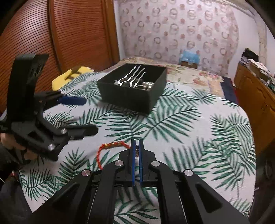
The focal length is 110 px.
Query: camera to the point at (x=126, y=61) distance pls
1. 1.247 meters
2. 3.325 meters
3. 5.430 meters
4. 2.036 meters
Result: 1
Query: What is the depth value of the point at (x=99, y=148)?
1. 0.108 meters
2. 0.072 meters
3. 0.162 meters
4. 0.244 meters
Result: 3
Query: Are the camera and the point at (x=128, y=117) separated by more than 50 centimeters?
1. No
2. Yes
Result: 1
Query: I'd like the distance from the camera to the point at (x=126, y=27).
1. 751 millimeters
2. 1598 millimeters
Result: 2
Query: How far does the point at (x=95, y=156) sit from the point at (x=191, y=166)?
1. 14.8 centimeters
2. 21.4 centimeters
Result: 1
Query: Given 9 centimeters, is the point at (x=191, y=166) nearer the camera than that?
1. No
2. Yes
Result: 1
